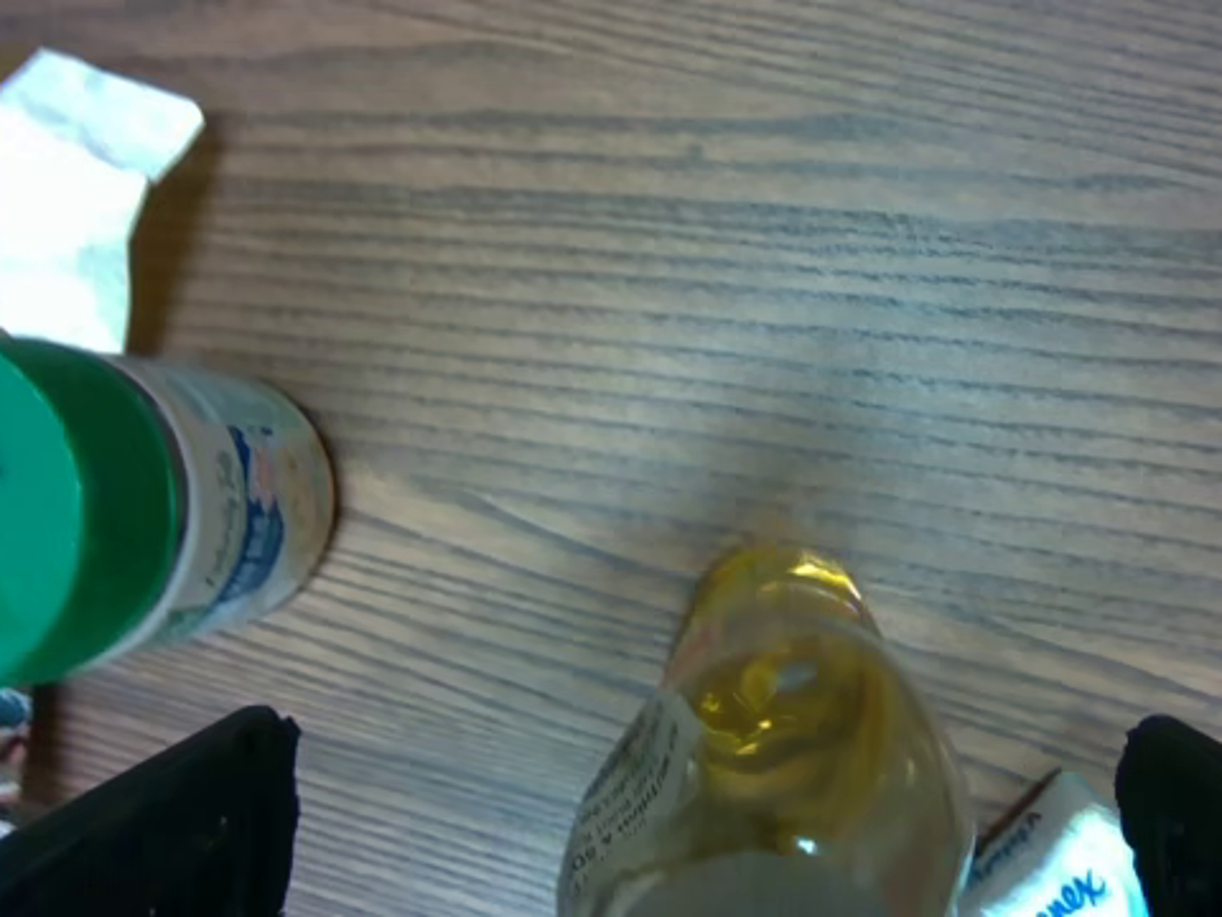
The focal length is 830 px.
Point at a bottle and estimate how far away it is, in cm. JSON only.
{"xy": [128, 485], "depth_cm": 14.7}
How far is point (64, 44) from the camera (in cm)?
22.7
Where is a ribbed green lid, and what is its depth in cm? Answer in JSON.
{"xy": [49, 462], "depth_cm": 13.8}
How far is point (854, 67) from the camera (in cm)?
21.6
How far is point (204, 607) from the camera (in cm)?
17.6
